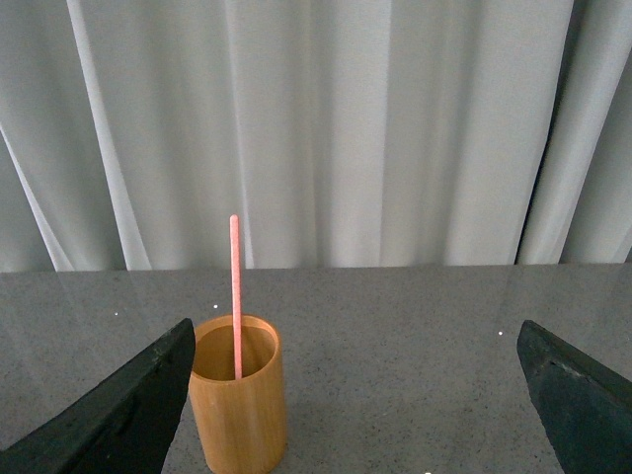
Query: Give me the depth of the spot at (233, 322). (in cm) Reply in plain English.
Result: The distance from the camera to the spot at (233, 322) comes out to 34.0 cm.
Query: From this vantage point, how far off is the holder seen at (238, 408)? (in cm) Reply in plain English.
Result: The distance from the camera to the holder seen at (238, 408) comes out to 29.7 cm.
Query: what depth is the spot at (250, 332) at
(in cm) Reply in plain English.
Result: The spot at (250, 332) lies at roughly 35.3 cm from the camera.
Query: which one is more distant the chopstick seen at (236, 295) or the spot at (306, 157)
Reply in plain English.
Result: Of the two, the chopstick seen at (236, 295) and the spot at (306, 157), the farther is the spot at (306, 157).
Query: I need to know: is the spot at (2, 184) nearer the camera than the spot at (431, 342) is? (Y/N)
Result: N.
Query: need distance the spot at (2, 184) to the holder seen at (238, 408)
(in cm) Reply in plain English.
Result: A string stretched from the spot at (2, 184) to the holder seen at (238, 408) would measure 56.0 cm.
